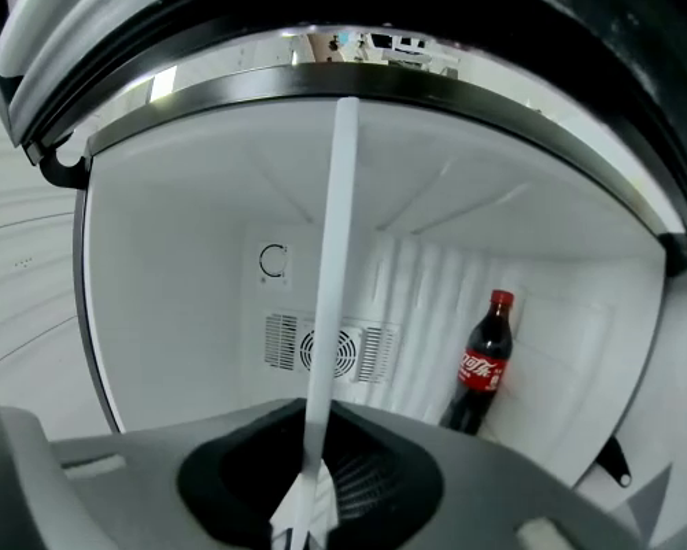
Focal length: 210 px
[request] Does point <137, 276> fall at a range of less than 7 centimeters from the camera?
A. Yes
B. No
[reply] B.
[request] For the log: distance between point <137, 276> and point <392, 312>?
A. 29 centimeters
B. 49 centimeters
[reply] A.
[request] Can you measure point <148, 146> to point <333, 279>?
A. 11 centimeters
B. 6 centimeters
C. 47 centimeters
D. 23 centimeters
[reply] A.
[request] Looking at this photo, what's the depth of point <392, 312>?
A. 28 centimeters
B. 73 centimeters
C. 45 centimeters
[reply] A.
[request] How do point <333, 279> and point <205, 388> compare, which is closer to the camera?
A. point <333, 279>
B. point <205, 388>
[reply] A.
